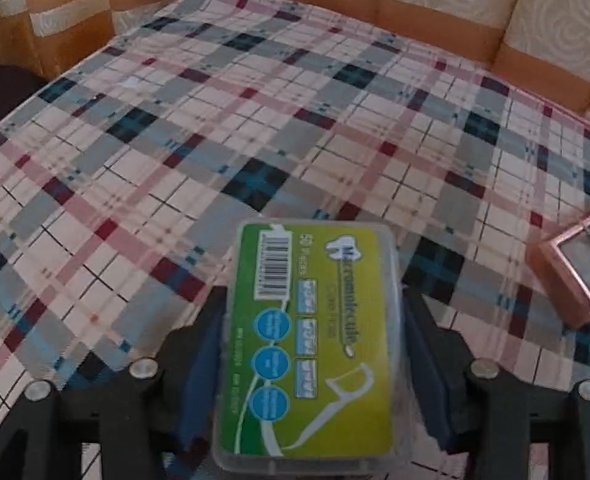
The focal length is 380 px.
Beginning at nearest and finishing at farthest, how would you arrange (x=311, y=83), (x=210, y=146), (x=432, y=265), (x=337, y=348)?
(x=337, y=348) → (x=432, y=265) → (x=210, y=146) → (x=311, y=83)

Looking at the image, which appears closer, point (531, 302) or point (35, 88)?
point (531, 302)

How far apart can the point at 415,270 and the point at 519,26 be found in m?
0.202

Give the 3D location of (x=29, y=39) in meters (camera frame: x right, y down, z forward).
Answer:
(-0.431, -0.300, 0.424)

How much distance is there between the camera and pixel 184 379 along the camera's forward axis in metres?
0.079

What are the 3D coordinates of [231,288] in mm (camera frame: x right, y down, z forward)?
(-19, 14, 109)

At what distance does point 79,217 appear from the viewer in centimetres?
14.8

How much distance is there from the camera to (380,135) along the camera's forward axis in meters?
0.185

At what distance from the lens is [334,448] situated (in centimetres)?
8.4

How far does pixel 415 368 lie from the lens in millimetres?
95

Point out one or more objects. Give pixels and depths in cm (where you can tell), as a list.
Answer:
- plaid cloth (202, 126): 18.3 cm
- clear plastic floss-pick box (307, 350)

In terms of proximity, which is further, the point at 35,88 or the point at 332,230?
the point at 35,88

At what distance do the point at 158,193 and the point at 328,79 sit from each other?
12.4 centimetres

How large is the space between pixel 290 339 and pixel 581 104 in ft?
0.886

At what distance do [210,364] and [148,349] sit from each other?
0.039m

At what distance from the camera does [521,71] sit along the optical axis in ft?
0.720

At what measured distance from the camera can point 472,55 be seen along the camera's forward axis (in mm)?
235

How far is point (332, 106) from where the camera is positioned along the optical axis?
19.6 centimetres
